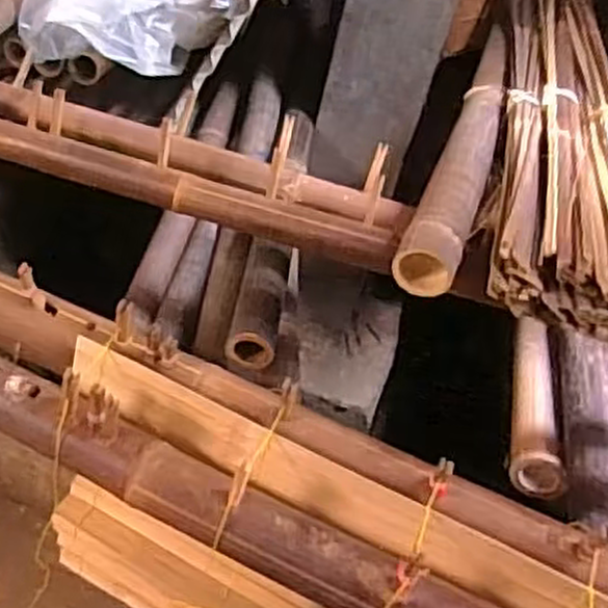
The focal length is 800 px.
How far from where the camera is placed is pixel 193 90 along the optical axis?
1576 mm

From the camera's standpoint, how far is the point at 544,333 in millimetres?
1632

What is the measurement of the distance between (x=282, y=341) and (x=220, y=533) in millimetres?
589

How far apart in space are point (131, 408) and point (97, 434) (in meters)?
0.058

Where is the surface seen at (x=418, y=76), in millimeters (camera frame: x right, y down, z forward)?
(219, -454, 1609)

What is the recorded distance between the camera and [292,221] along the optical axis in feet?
3.809

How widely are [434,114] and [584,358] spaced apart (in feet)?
1.815

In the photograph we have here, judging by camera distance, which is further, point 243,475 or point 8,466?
point 8,466

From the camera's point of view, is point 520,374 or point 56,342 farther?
point 520,374

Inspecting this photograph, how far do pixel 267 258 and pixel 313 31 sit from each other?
93.3cm

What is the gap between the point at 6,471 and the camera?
5.683 ft

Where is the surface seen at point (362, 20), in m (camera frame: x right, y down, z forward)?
(0.109, -0.557, 1.561)

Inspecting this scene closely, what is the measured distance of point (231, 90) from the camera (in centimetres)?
182.6

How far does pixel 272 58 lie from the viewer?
2079 mm

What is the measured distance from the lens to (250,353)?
50.06 inches

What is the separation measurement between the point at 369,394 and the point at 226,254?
779mm

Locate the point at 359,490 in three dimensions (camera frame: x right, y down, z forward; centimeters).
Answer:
(4.9, 18.3, 84.5)

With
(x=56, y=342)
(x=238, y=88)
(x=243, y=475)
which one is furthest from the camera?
(x=238, y=88)

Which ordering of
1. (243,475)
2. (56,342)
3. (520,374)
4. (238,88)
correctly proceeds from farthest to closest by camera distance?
(238,88), (520,374), (56,342), (243,475)

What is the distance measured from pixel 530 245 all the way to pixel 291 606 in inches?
20.27

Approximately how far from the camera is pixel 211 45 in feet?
5.233

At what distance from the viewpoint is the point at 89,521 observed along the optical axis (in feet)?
3.319
